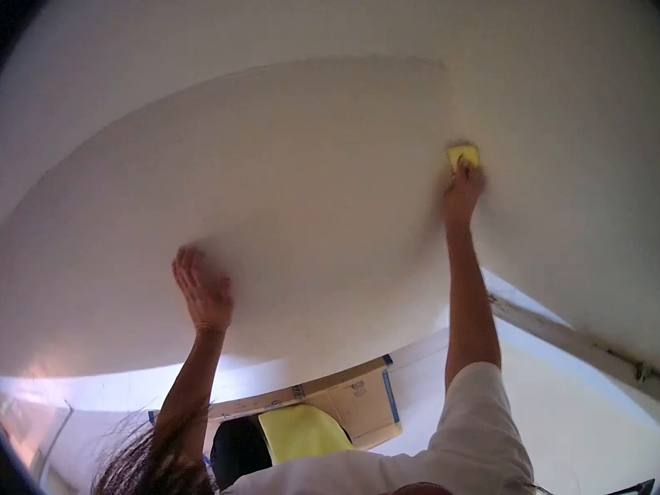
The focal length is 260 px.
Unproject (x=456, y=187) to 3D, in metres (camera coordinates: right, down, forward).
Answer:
(0.235, -0.113, 0.425)

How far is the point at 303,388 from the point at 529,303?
0.510 metres

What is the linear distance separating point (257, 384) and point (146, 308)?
394 millimetres

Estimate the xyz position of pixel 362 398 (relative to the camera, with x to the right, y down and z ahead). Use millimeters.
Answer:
(82, 414, 604)

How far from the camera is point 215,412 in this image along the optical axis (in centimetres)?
44.5

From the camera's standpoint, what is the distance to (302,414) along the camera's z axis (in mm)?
488

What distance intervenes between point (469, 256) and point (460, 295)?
0.072 meters

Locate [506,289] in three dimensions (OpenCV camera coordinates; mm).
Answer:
(367, 89, 434)

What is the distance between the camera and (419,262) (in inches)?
19.36

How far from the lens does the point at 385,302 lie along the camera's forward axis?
50.1 cm

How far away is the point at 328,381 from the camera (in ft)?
1.641

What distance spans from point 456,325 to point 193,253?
1.372 feet

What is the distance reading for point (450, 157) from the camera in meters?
0.443

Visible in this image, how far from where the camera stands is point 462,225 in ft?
1.337

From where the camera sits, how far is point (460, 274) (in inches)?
14.97

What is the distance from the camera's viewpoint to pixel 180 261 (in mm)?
352

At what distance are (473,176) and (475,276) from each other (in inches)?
7.74
